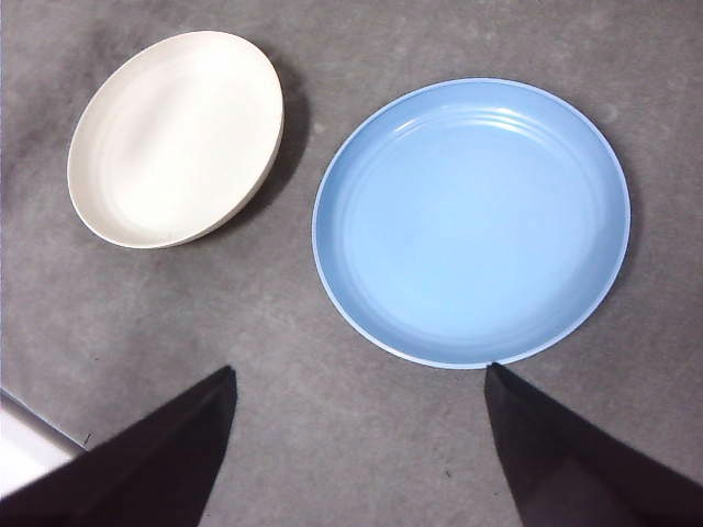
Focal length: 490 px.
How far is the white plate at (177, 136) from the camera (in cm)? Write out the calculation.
Real size: about 19.7 cm
Edges: (89, 228), (264, 54)
Size in pixels = sqrt((264 - 89)^2 + (228 - 54)^2) = 247 px
Distance from the camera = focal length * real size / size in pixels = 490 * 19.7 / 247 = 39.1 cm
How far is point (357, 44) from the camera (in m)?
0.42
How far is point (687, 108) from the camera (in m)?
0.33
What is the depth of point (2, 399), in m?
0.41
